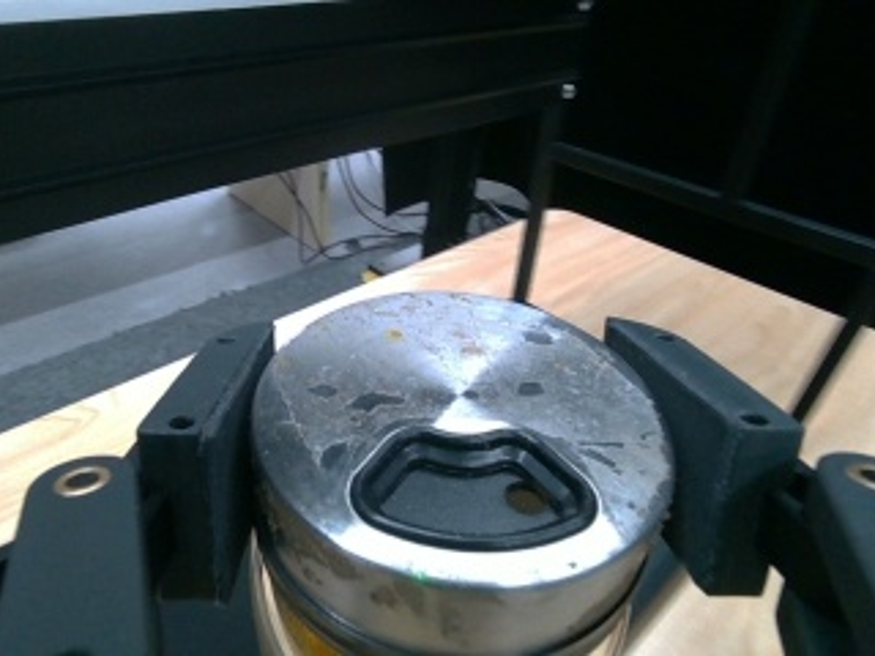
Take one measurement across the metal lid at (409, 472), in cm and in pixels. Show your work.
True span ≈ 5.0 cm
Opposite edges: (258, 472), (671, 472)
Span in pixels = 671 − 258 = 413 px
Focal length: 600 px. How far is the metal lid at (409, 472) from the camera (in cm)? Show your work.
Distance from the camera = focal length × true span ÷ span in pixels = 600 × 5.0 ÷ 413 = 7.3 cm
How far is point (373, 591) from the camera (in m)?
0.063
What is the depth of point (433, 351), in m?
0.088
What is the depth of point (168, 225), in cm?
222.7
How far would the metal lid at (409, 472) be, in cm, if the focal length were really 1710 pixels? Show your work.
Distance from the camera = focal length × true span ÷ span in pixels = 1710 × 5.0 ÷ 413 = 20.7 cm
